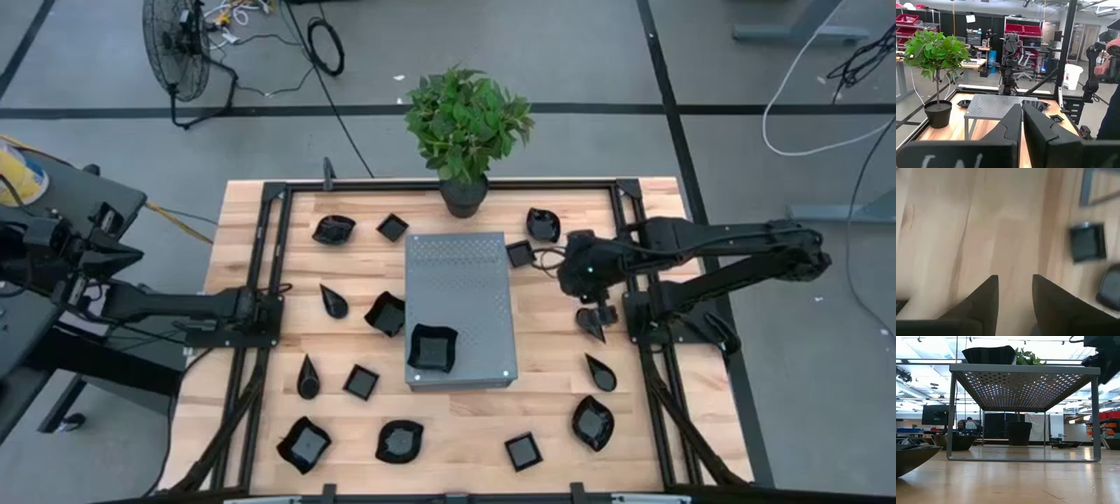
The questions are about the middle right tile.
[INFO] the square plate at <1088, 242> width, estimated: 5.8 centimetres.
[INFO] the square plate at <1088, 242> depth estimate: 29.9 centimetres.
